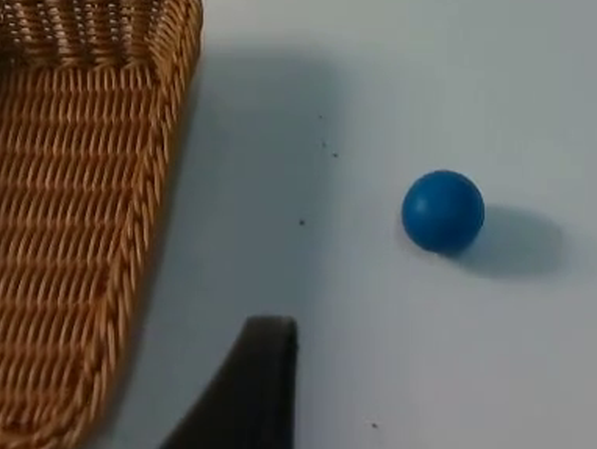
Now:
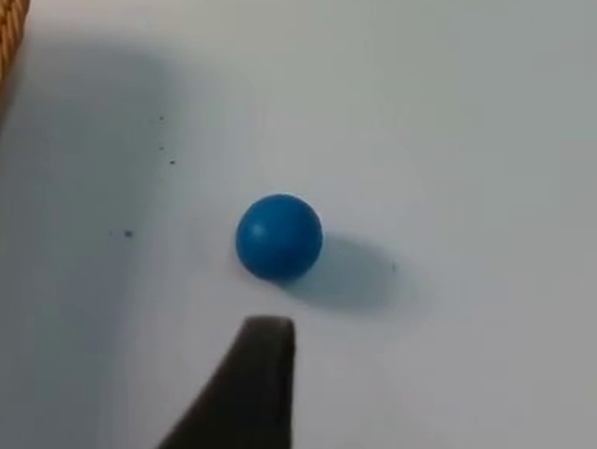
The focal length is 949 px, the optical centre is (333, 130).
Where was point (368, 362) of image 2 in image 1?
[540, 317]
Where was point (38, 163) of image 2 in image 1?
[223, 165]
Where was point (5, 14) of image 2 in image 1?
[183, 30]
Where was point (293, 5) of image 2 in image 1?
[433, 0]
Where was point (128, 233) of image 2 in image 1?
[303, 222]
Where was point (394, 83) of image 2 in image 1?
[538, 61]
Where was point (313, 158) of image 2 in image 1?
[468, 137]
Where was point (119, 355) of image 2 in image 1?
[312, 325]
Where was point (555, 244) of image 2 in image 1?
out of view
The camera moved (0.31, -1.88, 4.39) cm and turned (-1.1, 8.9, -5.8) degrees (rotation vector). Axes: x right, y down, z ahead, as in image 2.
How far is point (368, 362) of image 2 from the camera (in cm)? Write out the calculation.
In image 1: (540, 317)
Lens distortion: small
Corrected for the turn = (540, 317) rotated by (1.1, -8.9, 5.8) degrees = (371, 307)
Shift in y = 307 - 362 = -55 px
Pixels from centre = 307 - 130 = 177 px
Depth = (focal length · move down - pixels from centre · move ahead) / shift = (949 · (-1.88) - 177 · 4.39) / (-55) = (-1784.12 - 777.03) / (-55) = -2561.15 / (-55) = 46.6 cm
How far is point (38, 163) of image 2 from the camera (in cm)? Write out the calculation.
In image 1: (223, 165)
Lens distortion: small
Corrected for the turn = (223, 165) rotated by (1.1, -8.9, 5.8) degrees = (68, 128)
Shift in y = 128 - 163 = -35 px
Pixels from centre = 128 - 130 = -2 px
Depth = (focal length · move down - pixels from centre · move ahead) / shift = (949 · (-1.88) - (-2) · 4.39) / (-35) = (-1784.12 - (-8.78)) / (-35) = -1775.34 / (-35) = 50.7 cm
